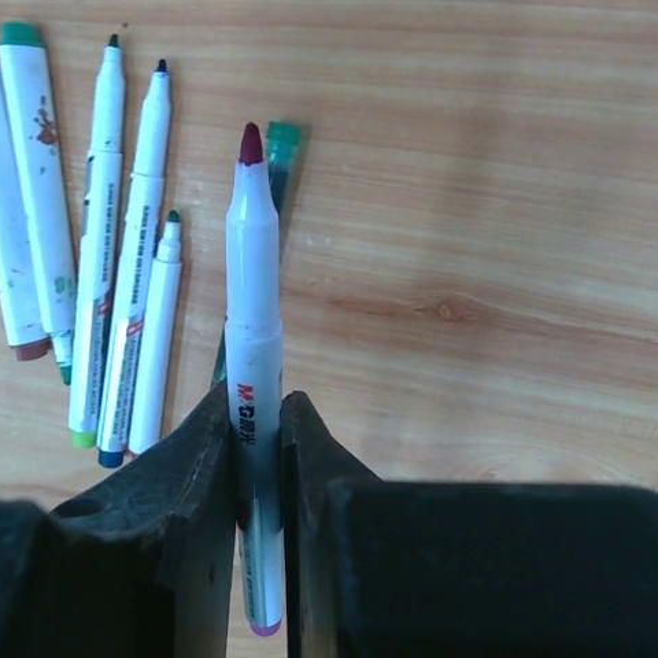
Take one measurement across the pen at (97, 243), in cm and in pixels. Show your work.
Actual size ≈ 13.1 cm
Endpoints: (82, 447), (114, 35)
Apparent size = sqrt((114 - 82)^2 + (447 - 35)^2) = 413 px
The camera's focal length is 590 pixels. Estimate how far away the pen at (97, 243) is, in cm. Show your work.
Depth = focal length * actual size / apparent size = 590 * 13.1 / 413 = 18.7 cm
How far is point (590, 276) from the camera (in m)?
0.166
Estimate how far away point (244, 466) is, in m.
0.115
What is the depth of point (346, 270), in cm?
17.9
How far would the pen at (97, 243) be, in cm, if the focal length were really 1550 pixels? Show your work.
Depth = focal length * actual size / apparent size = 1550 * 13.1 / 413 = 49.2 cm
